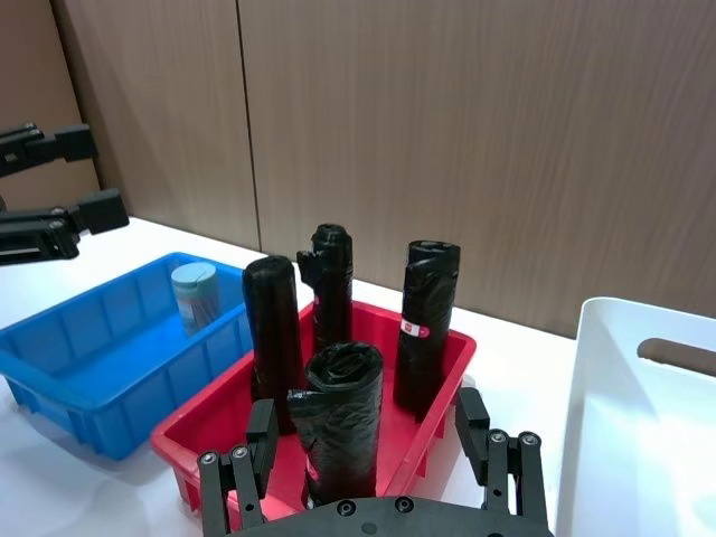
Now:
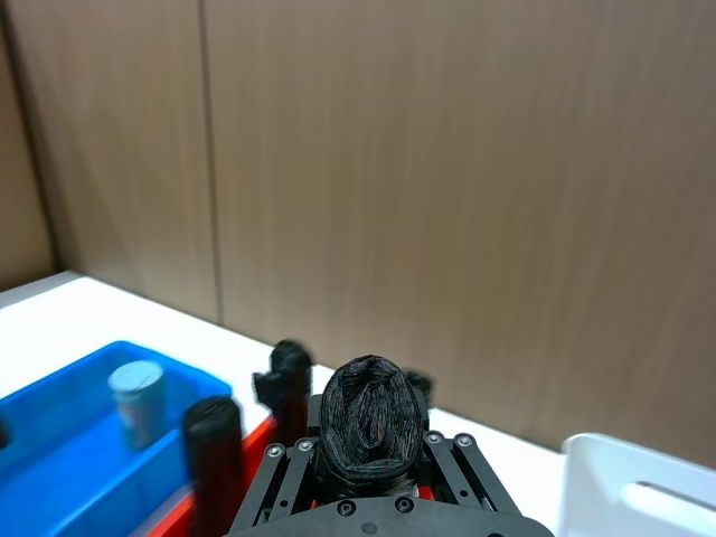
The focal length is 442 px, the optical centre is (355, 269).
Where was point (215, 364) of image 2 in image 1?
hidden
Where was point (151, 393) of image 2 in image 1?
[207, 287]
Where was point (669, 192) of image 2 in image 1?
[682, 69]
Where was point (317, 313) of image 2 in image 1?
[350, 230]
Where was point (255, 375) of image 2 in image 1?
[299, 254]
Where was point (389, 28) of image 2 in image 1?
out of view
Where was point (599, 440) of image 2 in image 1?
[611, 300]
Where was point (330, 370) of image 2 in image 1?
[364, 284]
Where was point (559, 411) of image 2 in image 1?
[580, 300]
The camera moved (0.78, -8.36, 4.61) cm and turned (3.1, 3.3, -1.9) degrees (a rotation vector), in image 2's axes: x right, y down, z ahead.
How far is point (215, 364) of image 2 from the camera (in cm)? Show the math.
Same point in image 1: hidden, so can't triangulate
Depth ≈ 61.2 cm
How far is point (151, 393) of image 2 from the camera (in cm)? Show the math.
Same point in image 1: (207, 287)
Lens distortion: small
With the camera's turn undone = (207, 287) rotated by (-3.1, -3.3, 1.9) degrees = (177, 306)
Parallax in y = 306 - 393 = -87 px
Pixels from centre = 306 - 269 = 37 px
Depth = (focal length × move down - pixels from centre × move ahead) / parallax = (442 × (-8.36) - 37 × 4.61) / (-87) = (-3695.12 - 170.57) / (-87) = -3865.69 / (-87) = 44.4 cm
